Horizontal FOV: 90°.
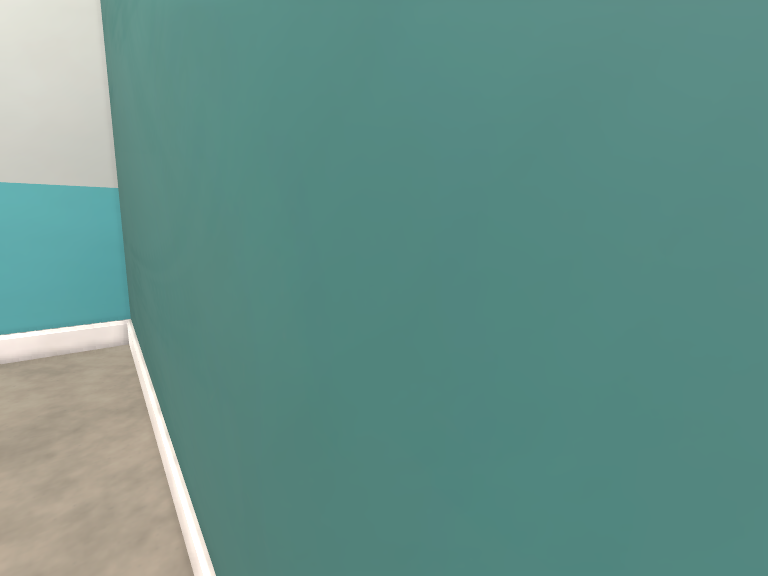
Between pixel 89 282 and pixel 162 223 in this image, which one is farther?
pixel 89 282

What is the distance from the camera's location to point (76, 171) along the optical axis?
128.4 cm

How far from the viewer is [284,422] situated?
0.996 feet

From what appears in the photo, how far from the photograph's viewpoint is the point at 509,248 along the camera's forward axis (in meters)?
0.127

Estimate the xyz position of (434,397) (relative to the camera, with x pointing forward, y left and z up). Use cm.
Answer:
(16.3, -2.1, -4.7)

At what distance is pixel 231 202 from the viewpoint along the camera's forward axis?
356 mm

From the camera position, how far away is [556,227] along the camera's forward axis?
4.47 inches

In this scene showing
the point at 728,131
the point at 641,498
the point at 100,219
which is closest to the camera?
the point at 728,131

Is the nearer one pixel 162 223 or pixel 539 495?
pixel 539 495

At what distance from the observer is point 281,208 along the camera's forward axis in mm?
268

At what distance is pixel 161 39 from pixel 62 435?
1018 mm

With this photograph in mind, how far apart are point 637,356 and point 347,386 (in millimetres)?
153

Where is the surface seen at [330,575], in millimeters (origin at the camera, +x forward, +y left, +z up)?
(263, 37, -198)

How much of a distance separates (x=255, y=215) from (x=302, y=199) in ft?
0.283

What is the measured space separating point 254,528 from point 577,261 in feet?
1.429

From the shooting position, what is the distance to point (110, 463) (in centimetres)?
92.5

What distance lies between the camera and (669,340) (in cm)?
9.4

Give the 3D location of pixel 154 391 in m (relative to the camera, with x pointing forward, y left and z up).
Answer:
(1.055, 0.633, -0.286)

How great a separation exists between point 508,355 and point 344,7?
0.591ft

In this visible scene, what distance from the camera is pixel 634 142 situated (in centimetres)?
9.6

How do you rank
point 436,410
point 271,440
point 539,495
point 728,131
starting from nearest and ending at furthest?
point 728,131
point 539,495
point 436,410
point 271,440

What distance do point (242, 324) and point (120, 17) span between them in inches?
36.51

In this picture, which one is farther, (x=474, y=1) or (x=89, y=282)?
(x=89, y=282)
